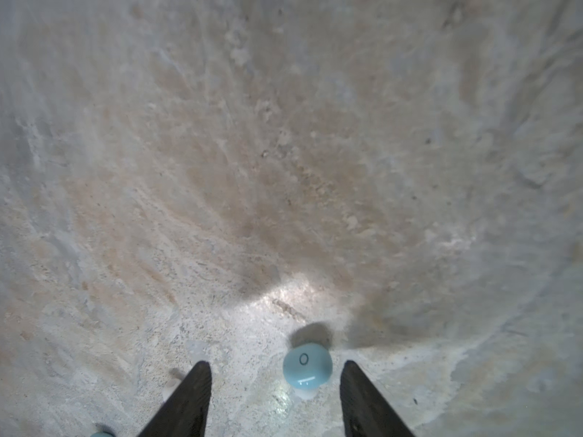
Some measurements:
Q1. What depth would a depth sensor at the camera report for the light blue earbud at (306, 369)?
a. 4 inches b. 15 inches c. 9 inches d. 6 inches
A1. a

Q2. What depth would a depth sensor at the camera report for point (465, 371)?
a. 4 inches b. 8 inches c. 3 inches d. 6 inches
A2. a

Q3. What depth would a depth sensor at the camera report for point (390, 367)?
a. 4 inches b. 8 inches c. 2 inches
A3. a

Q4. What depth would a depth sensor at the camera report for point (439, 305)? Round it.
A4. 4 inches

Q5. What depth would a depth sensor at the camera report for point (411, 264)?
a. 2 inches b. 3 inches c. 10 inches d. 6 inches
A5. b

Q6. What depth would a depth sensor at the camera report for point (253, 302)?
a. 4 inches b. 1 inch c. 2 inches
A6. a

